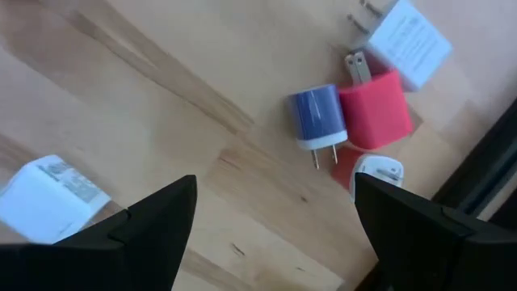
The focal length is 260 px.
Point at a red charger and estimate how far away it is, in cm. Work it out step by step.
Location: (377, 120)
Opposite edges: (359, 52), (384, 145)
Span in pixels = √((384 - 359)² + (145 - 52)²) = 96 px
Real span ≈ 5.9 cm
Distance from the camera = focal length × real span / span in pixels = 260 × 5.9 / 96 = 16.0 cm
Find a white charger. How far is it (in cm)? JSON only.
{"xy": [406, 45], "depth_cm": 15.6}
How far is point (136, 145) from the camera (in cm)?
17.1
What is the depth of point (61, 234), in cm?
14.8
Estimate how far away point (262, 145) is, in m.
0.181
